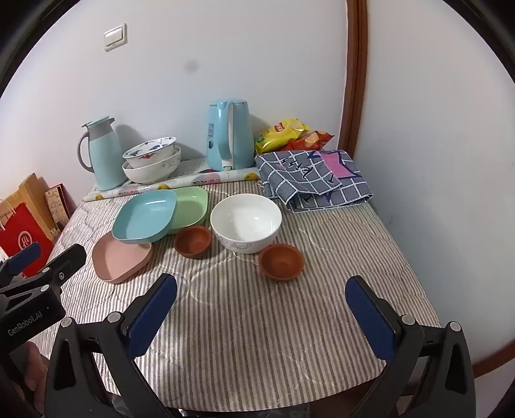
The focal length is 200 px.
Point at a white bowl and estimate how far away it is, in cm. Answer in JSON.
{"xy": [245, 221], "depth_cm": 38.4}
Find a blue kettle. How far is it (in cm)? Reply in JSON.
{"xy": [229, 131], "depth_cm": 44.7}
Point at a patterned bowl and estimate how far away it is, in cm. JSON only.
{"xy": [151, 153], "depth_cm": 44.9}
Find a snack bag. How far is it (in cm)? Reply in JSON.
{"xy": [276, 137], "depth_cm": 55.9}
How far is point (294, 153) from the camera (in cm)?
49.2
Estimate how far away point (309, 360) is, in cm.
21.2
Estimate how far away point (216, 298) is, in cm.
28.3
